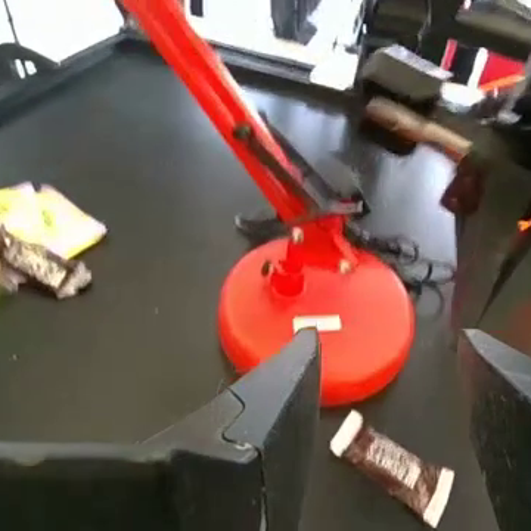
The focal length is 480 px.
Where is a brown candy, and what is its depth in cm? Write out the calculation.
Location: (393, 465)
Endpoints: (336, 434), (448, 502)
Size in the image = √((448 - 336)² + (502 - 434)²) = 131 px
True size ≈ 7.9 cm
Distance = focal length × true size / size in the image = 480 × 7.9 / 131 = 28.9 cm
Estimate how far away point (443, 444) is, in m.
0.32
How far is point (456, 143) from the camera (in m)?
0.21
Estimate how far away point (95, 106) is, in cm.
55.1
